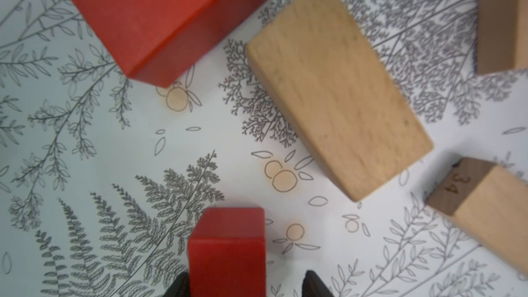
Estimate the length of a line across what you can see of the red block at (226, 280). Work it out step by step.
Physical size ≈ 2.8 cm
Edge pixels: (189, 280), (265, 280)
Apparent size = 265 - 189 = 76 px
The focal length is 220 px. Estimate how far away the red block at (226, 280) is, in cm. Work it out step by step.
Distance = focal length · physical size / apparent size = 220 · 2.8 / 76 = 8.1 cm
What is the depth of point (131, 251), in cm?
11.2
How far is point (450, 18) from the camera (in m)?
0.085
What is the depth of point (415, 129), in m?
0.065
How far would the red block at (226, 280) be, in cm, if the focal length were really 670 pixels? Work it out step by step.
Distance = focal length · physical size / apparent size = 670 · 2.8 / 76 = 24.7 cm
